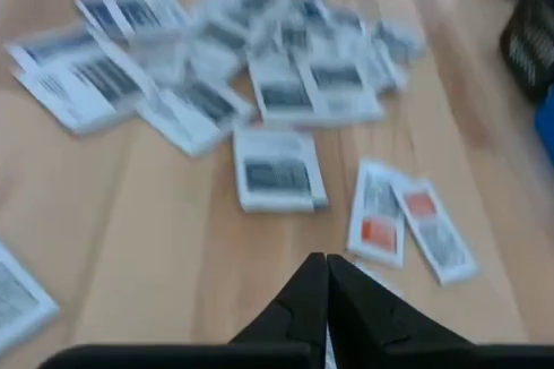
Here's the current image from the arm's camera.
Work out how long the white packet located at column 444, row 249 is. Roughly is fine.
3in.

